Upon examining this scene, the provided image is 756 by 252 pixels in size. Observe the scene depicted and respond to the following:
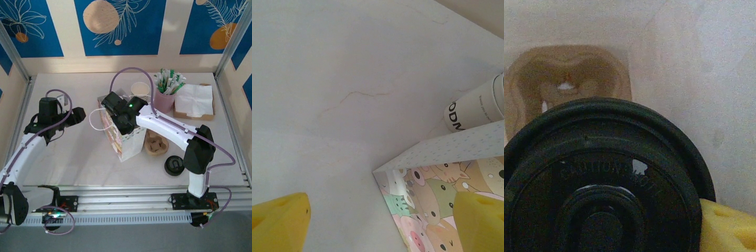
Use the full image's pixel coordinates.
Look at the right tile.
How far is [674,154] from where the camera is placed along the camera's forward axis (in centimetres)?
9.1

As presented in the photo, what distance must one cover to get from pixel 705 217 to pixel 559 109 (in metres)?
0.059

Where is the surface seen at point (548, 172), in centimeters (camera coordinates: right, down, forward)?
(-2.4, 1.4, 7.3)

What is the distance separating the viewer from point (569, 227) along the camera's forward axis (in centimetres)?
7.5

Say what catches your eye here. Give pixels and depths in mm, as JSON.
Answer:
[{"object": "takeout coffee", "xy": [599, 186], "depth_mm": 75}]

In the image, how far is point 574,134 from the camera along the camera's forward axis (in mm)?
78

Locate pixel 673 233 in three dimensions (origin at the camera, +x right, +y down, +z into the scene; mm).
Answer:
(13, 33, 80)

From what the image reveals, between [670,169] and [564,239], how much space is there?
39 millimetres

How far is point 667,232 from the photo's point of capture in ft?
0.262

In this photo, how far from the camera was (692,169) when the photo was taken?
97 millimetres

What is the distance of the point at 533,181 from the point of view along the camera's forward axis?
72 mm

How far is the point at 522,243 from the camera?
0.073 metres

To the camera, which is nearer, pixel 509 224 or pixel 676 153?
pixel 509 224

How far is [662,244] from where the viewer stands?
0.081 meters
